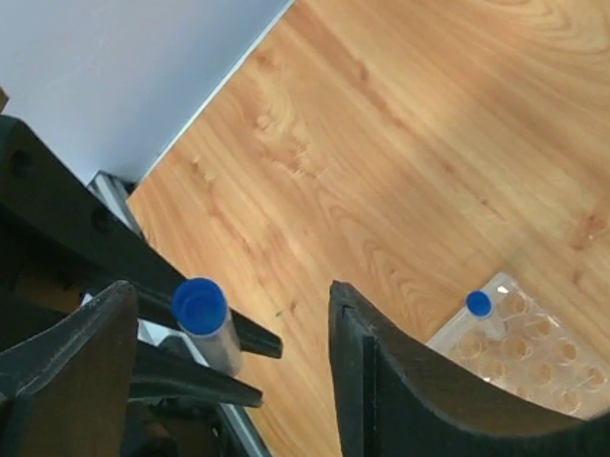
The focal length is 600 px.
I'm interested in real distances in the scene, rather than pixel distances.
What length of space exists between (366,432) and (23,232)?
116 mm

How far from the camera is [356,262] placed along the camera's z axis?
471mm

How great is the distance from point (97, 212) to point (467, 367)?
0.302 m

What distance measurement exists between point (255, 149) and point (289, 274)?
121 mm

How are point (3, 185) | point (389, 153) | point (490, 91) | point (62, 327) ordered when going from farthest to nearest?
point (389, 153) > point (490, 91) > point (3, 185) > point (62, 327)

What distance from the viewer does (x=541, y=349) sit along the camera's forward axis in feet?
1.287

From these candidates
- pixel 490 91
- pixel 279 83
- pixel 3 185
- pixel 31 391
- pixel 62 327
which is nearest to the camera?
pixel 31 391

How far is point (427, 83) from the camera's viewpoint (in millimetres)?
468

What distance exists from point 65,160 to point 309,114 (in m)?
0.268

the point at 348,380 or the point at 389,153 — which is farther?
the point at 389,153

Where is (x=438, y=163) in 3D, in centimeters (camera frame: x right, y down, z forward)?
(9.7, -4.8, 45.2)

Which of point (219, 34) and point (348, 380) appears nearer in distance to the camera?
point (348, 380)

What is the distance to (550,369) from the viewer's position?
1.275 feet

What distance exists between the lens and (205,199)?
1.839 feet

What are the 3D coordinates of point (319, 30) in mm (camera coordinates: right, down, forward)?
(11, -175, 529)

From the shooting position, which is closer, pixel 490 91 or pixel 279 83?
pixel 490 91

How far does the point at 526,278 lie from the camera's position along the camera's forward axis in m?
0.408

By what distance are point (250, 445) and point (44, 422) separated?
43.2cm

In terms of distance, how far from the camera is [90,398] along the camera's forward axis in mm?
98

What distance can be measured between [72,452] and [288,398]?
403 millimetres

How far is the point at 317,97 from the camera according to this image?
0.517 meters

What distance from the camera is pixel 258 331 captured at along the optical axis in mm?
210

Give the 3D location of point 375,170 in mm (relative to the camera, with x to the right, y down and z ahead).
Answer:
(54, -46, 477)
